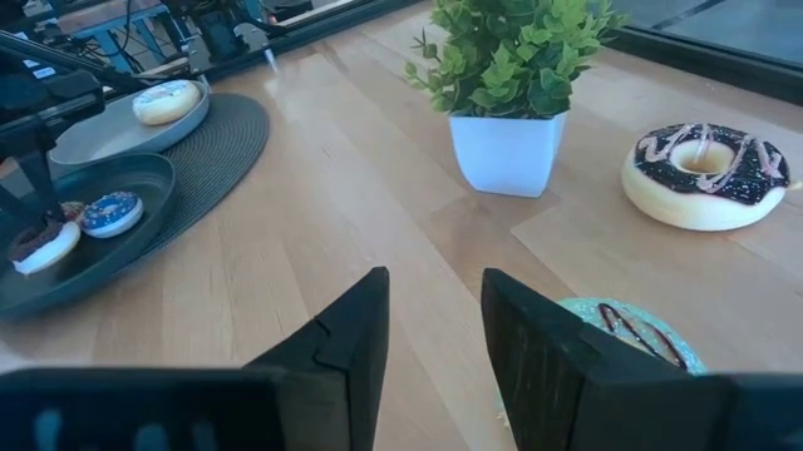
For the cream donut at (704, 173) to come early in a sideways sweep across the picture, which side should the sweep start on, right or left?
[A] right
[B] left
[A] right
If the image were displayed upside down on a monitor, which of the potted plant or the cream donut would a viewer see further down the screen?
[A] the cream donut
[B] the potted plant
[B] the potted plant
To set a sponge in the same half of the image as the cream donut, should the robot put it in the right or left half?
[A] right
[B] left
[A] right
